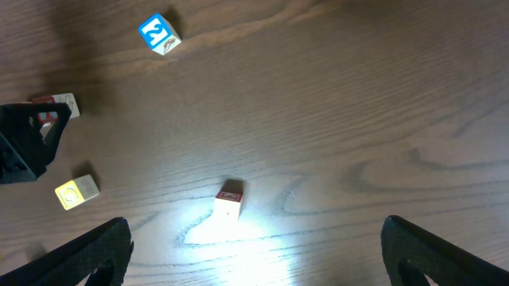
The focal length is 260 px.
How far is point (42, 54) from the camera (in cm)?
32.8
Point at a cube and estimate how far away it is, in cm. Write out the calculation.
Location: (228, 199)
Opposite edges: (224, 220), (230, 192)
Size in the image = √((230 - 224)² + (220 - 192)²) = 29 px
Physical size ≈ 3.3 cm
Distance = focal length × physical size / size in the image = 260 × 3.3 / 29 = 29.6 cm
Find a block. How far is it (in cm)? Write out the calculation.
Location: (156, 30)
Opposite edges: (147, 43), (171, 25)
Size in the image = √((171 - 147)² + (43 - 25)²) = 30 px
Physical size ≈ 3.4 cm
Distance = focal length × physical size / size in the image = 260 × 3.4 / 30 = 29.5 cm
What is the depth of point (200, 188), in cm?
33.0
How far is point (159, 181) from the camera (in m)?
0.334
